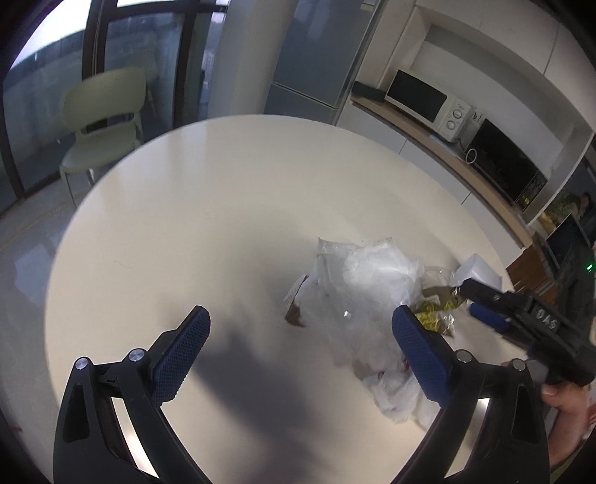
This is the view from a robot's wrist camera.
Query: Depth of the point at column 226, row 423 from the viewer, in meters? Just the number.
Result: 0.118
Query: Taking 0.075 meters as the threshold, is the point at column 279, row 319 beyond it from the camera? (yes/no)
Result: yes
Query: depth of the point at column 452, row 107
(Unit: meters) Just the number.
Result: 0.782
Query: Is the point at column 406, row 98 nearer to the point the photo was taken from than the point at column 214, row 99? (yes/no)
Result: yes
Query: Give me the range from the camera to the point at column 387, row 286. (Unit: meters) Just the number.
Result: 0.148
